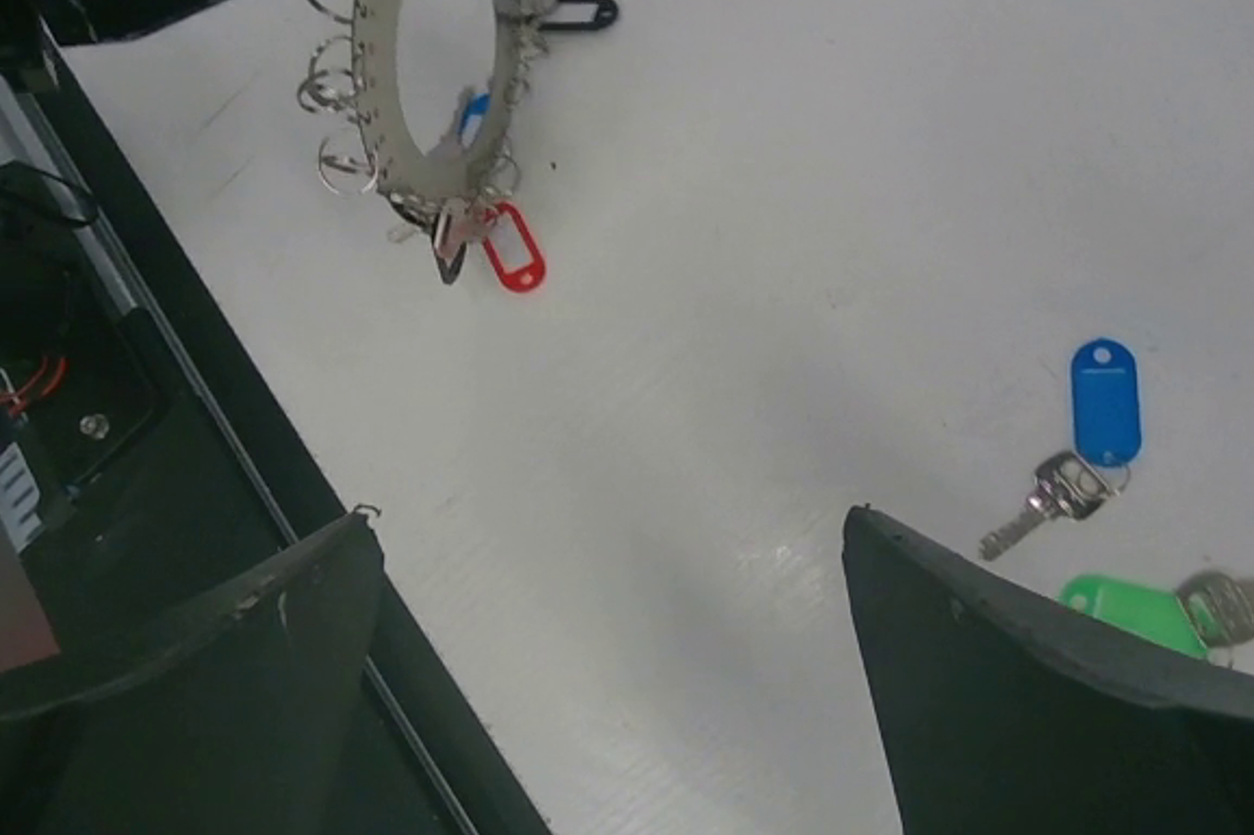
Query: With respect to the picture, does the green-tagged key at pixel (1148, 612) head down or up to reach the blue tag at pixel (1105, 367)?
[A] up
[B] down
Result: A
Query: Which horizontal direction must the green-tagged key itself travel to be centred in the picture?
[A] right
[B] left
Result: B
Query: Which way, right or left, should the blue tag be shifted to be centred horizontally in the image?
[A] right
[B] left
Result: B
